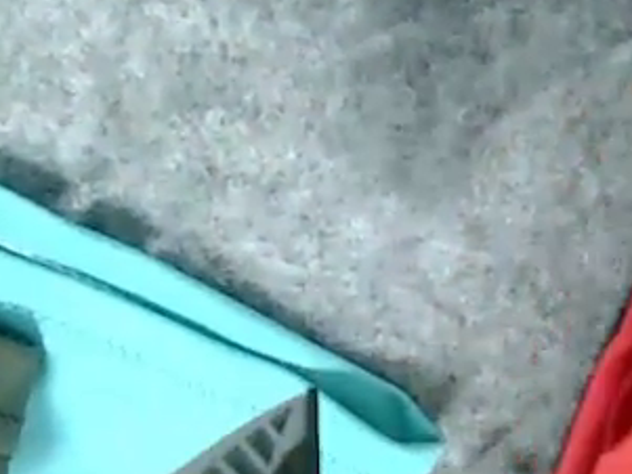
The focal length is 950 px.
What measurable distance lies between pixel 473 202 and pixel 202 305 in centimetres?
4.7

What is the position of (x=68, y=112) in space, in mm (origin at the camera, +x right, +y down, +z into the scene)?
(-36, -18, 144)

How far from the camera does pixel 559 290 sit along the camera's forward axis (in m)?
0.158

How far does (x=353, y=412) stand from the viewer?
0.163 m

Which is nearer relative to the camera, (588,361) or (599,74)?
(599,74)

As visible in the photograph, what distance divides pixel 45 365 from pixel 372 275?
0.056 meters

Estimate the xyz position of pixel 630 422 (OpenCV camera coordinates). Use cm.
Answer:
(5.6, 3.3, 16.4)

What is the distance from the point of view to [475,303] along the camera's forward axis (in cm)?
16.0

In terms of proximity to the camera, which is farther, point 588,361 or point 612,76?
point 588,361

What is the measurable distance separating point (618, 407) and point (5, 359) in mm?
103

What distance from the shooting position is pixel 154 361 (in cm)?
16.0

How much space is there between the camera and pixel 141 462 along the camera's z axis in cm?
17.0

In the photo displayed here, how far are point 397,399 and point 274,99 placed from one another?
2.27 inches

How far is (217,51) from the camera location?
0.139 metres

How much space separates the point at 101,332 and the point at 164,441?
0.080 ft

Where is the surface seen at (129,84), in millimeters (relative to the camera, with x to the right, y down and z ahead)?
(-27, -22, 142)

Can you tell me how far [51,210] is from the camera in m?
0.149

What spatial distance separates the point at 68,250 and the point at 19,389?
0.97 inches

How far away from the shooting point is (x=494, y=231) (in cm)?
15.3

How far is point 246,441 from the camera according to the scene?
11.0 cm
